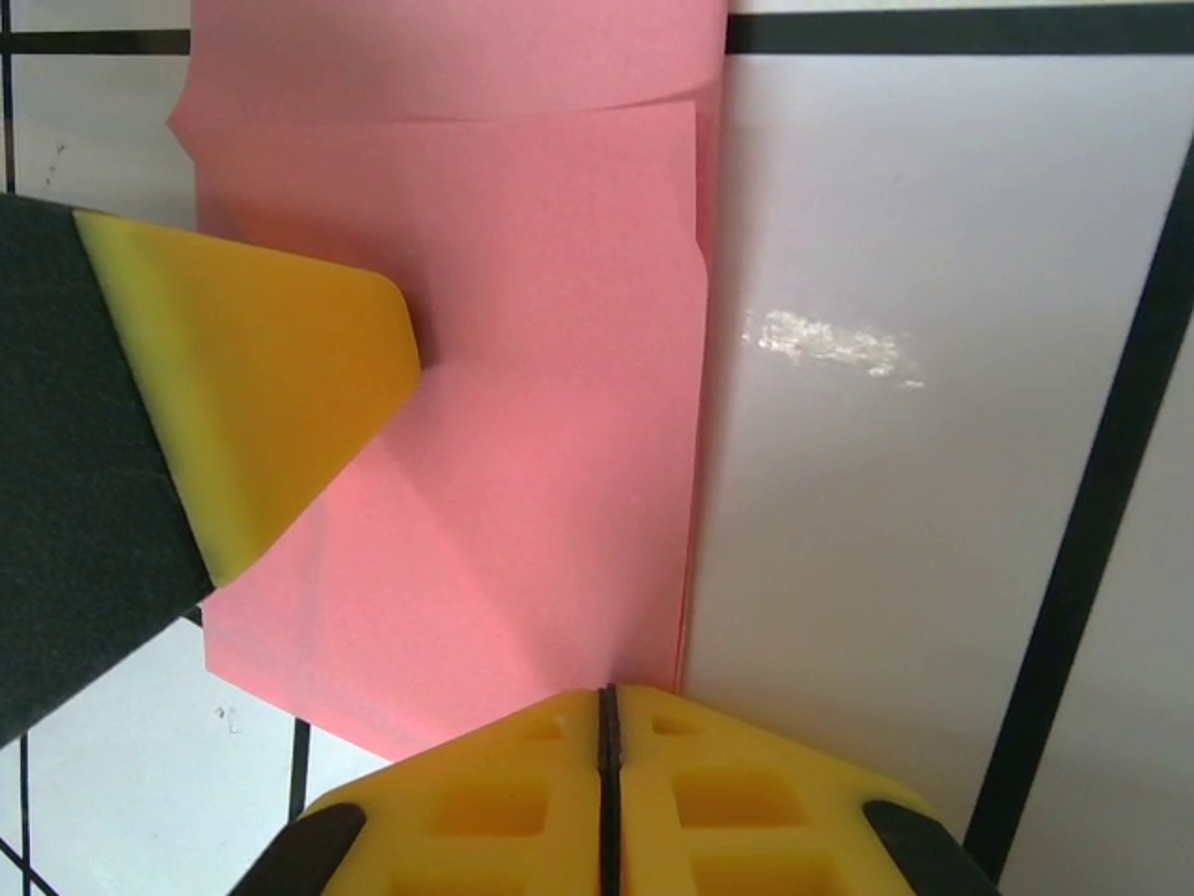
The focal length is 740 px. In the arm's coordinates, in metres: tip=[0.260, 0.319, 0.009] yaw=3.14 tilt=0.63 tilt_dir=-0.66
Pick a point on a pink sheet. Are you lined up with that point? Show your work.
Pink sheet: at (491, 560)
Going straight down, the gripper lands at: (619, 722)
Error right in the image ≈ -0.019 m
Error up in the image ≈ 0.020 m
Image right, in the arm's axes = (cos(yaw), sin(yaw)) = (cos(3.14), sin(3.14)) = (-1.000, 0.002)
Image up, in the arm's axes = (-sin(yaw), cos(yaw)) = (-0.002, -1.000)
Move = error right × image right + error up × image up = -0.019 × (-1.000, 0.002) + 0.020 × (-0.002, -1.000) = (0.019, -0.020) m
New position = tip + move = (0.260, 0.319) + (0.019, -0.020) = (0.279, 0.299) m
Distance to move = √(0.019² + (-0.020)²) = 0.028 m
Lined up (within 0.02 m)? 0.028 ≥ 0.02, so no
